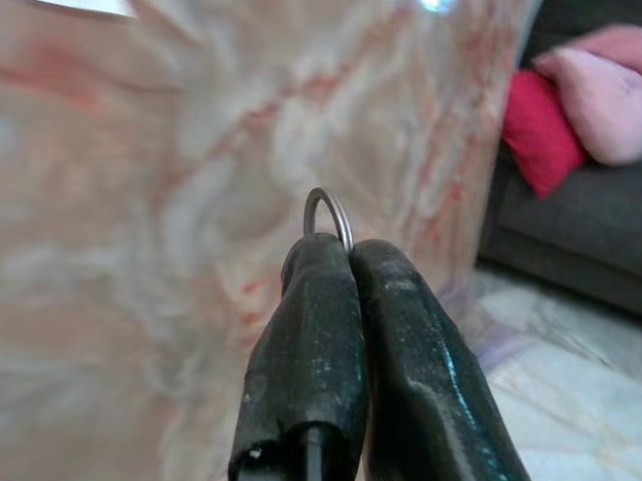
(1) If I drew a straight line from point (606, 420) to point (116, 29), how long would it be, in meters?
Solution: I'd say 1.17 meters.
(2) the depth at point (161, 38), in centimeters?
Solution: The camera is 16 centimeters from point (161, 38).
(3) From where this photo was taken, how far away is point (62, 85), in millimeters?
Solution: I'd say 136 millimeters.
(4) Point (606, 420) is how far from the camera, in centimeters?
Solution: Approximately 94 centimeters.
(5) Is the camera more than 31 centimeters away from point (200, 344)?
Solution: No.
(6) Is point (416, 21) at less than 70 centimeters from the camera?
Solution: Yes.
